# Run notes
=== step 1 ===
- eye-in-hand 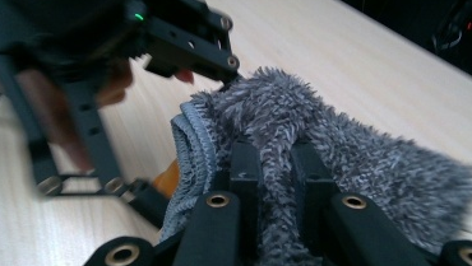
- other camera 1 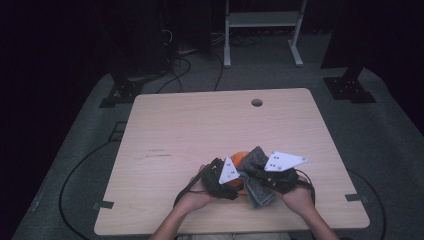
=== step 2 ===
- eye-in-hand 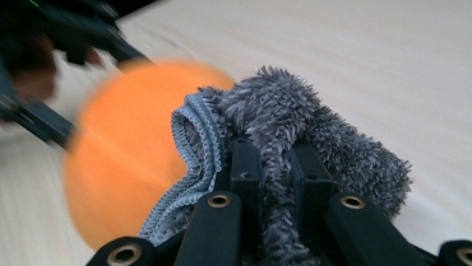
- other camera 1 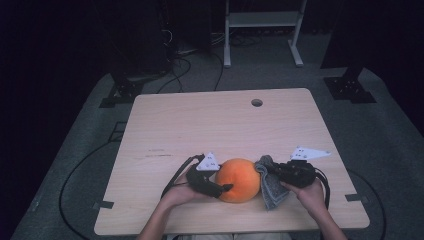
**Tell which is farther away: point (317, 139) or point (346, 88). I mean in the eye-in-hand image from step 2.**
point (346, 88)

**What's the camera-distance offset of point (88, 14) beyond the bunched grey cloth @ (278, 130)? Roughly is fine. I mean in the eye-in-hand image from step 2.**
11 cm

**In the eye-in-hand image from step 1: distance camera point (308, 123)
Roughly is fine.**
9 cm

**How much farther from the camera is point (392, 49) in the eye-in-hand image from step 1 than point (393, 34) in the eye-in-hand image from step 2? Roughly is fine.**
16 cm

